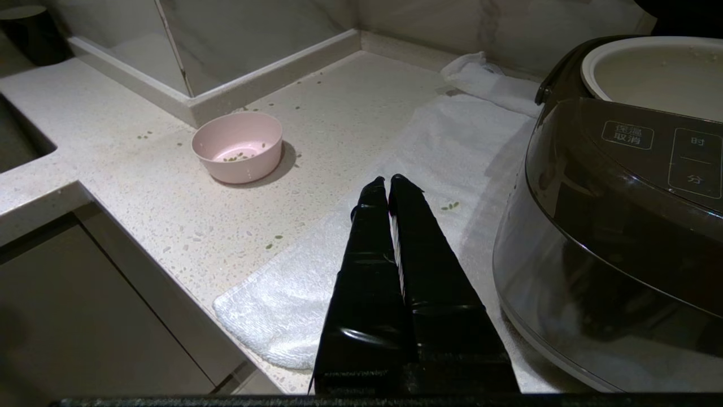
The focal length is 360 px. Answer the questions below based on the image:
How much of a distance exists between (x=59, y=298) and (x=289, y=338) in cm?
47.5

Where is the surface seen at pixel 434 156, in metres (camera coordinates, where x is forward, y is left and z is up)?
(0.501, -0.100, 0.072)

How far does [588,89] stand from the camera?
0.31 metres

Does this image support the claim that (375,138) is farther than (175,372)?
No

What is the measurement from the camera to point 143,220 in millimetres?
436

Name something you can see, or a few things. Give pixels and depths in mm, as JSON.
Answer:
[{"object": "rice cooker", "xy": [610, 226], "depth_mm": 175}, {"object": "pot", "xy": [655, 74], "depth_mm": 354}, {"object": "bowl", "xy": [238, 146], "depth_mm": 532}, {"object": "towel", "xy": [316, 265], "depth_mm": 371}]

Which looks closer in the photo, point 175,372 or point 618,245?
point 618,245

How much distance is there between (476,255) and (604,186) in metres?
0.21

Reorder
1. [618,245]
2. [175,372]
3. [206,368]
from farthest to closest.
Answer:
[206,368] → [175,372] → [618,245]

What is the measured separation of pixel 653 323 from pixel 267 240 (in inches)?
13.43

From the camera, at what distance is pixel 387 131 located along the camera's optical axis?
0.56 metres

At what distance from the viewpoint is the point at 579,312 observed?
0.21 meters

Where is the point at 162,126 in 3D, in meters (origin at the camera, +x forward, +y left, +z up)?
(0.583, 0.325, 0.132)

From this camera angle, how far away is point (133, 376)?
0.74 meters

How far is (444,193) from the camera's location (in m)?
0.45

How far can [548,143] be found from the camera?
0.21 meters

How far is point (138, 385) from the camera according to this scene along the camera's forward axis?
765 millimetres

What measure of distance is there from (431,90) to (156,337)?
737 mm
